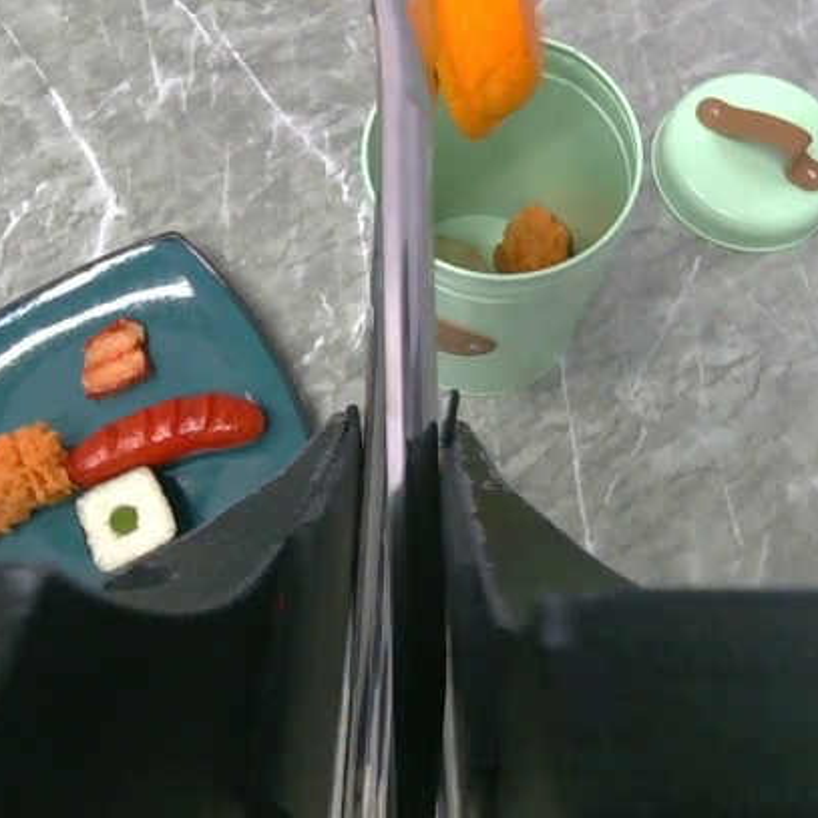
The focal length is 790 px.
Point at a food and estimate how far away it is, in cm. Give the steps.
Location: (181, 427)
Opposite edges: (70, 459), (258, 408)
Size in the image = √((258 − 70)² + (459 − 408)²) = 195 px
Physical size ≈ 9.1 cm
Depth = focal length × physical size ÷ size in the image = 790 × 9.1 ÷ 195 = 36.9 cm
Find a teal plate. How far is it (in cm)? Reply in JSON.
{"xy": [7, 374], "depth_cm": 40.4}
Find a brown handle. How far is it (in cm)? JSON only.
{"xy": [726, 119], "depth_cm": 44.0}
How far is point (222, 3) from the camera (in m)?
0.501
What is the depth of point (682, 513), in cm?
40.1
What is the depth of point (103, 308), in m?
0.417
